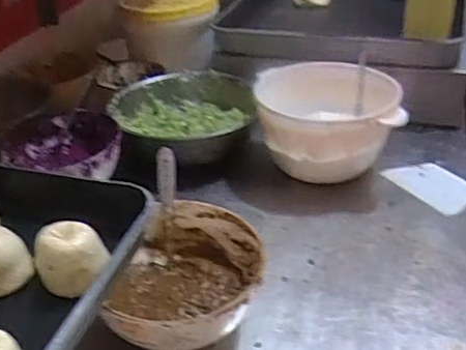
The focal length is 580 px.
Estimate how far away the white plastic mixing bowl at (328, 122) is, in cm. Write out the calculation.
Endpoints: (258, 118), (408, 118)
Actual span ≈ 20.6 cm
Span in the image = 408 − 258 = 150 px
Distance from the camera = focal length × actual span / span in the image = 580 × 20.6 / 150 = 79.7 cm
